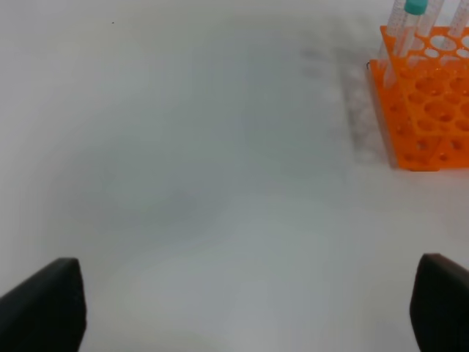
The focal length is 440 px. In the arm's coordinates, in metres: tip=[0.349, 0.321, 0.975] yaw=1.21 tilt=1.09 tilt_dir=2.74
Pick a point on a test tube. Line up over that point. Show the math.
Test tube: at (411, 11)
Where the gripper would land: below the picture
Gap right in the picture ≈ 0.188 m
Gap up in the picture ≈ 0.369 m
Picture right, in the arm's axes = (cos(yaw), sin(yaw)) = (cos(1.21), sin(1.21)) = (0.353, 0.936)
Picture up, in the arm's axes = (-sin(yaw), cos(yaw)) = (-0.936, 0.353)
Move = gap right · picture right + gap up · picture up = 0.188 · (0.353, 0.936) + 0.369 · (-0.936, 0.353) = (-0.279, 0.306) m
New position = tip + move = (0.349, 0.321) + (-0.279, 0.306) = (0.070, 0.627) m
Length of the move = √((-0.279)² + 0.306²) = 0.414 m
Lined up before moving (within 0.02 m)? 0.414 ≥ 0.02, so no
